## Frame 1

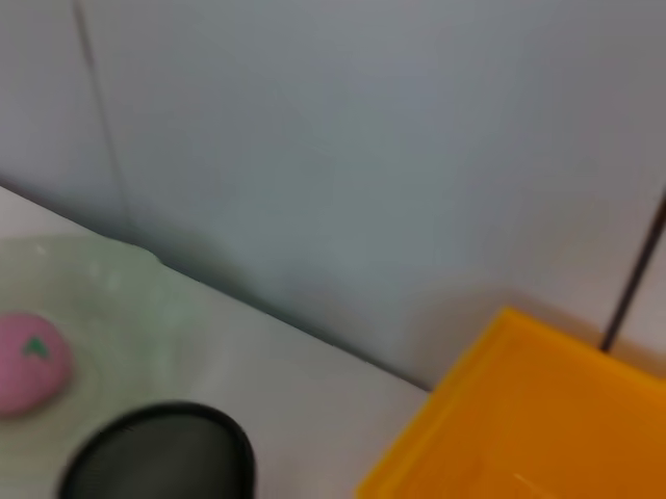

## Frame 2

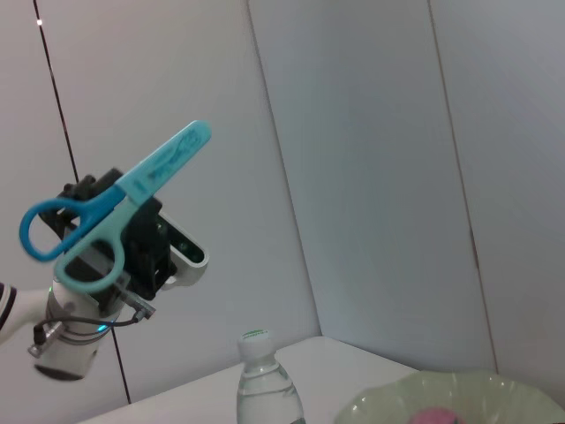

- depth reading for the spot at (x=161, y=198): 918 millimetres.
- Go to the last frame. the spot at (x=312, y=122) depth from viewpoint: 886 millimetres.
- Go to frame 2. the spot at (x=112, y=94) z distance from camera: 897 millimetres.
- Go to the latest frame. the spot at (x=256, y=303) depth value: 982 millimetres.
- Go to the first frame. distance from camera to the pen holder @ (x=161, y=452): 292 millimetres.
